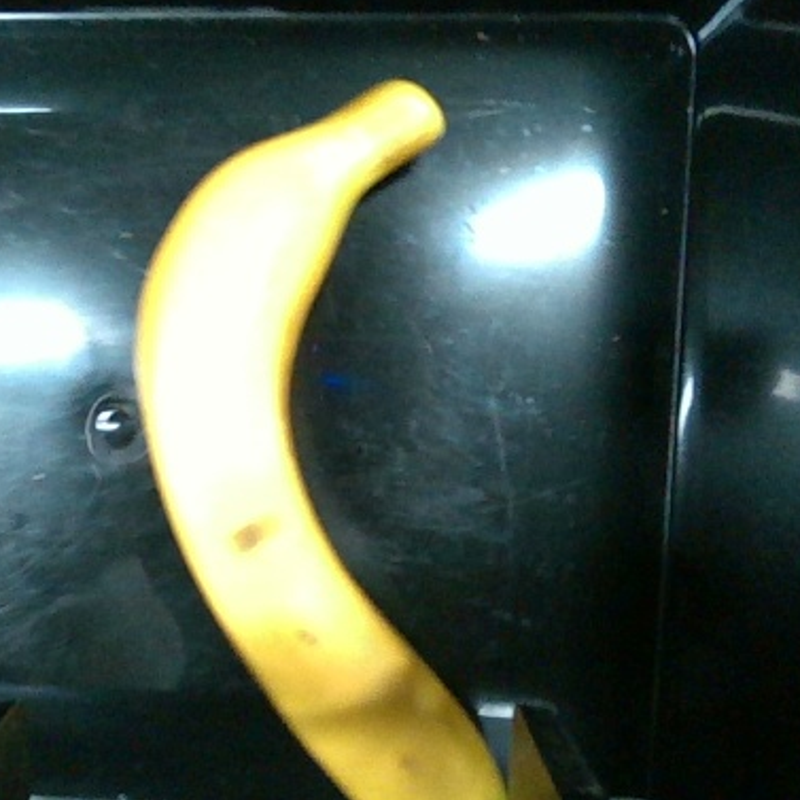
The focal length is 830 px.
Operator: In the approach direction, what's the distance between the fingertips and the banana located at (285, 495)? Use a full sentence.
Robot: Along the gripper's pointing direction, the banana located at (285, 495) lies ahead of the fingertips by 0.024 meters.
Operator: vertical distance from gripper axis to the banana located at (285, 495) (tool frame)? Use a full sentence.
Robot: To bring the jaws onto the banana located at (285, 495) vertically in the wrist view, the gripper should travel 0.048 meters up.
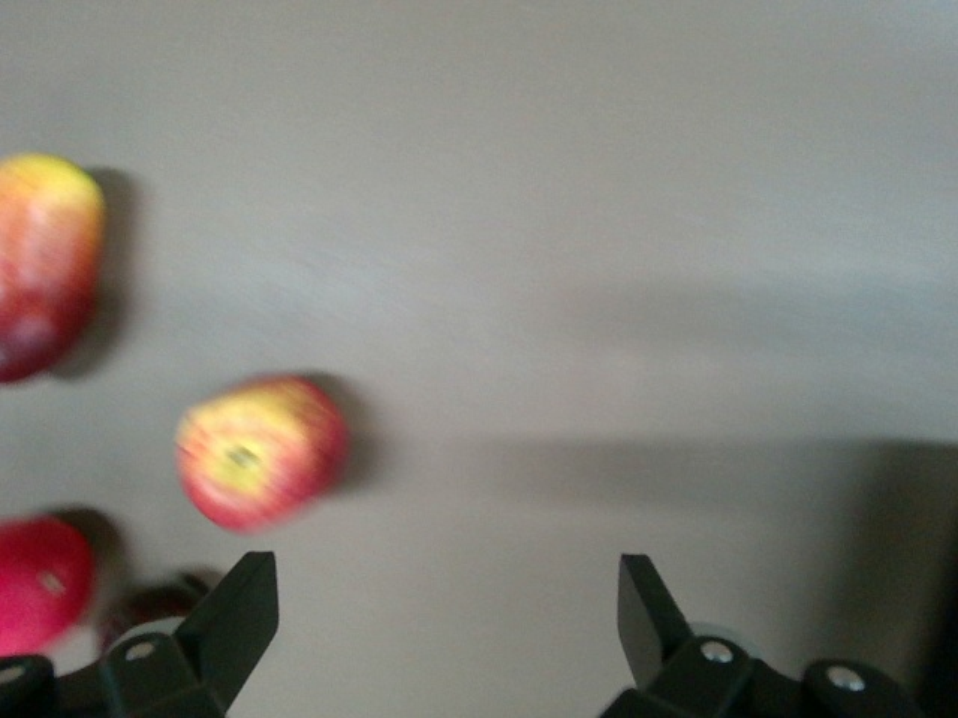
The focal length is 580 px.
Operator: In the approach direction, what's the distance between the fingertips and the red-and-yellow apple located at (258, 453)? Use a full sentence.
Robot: Along the gripper's pointing direction, the red-and-yellow apple located at (258, 453) lies ahead of the fingertips by 0.090 meters.
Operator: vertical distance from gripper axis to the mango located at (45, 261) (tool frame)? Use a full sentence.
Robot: To bring the jaws onto the mango located at (45, 261) vertically in the wrist view, the gripper should travel 0.102 meters up.
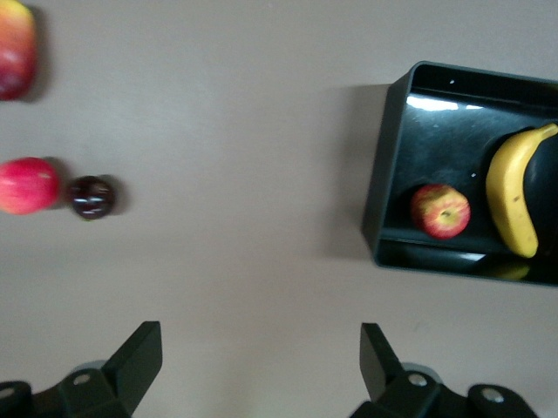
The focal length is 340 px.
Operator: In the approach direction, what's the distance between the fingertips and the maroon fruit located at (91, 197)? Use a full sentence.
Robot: Along the gripper's pointing direction, the maroon fruit located at (91, 197) lies ahead of the fingertips by 0.284 meters.
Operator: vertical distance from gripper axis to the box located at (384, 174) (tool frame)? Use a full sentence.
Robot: To bring the jaws onto the box located at (384, 174) vertically in the wrist view, the gripper should travel 0.087 meters up.
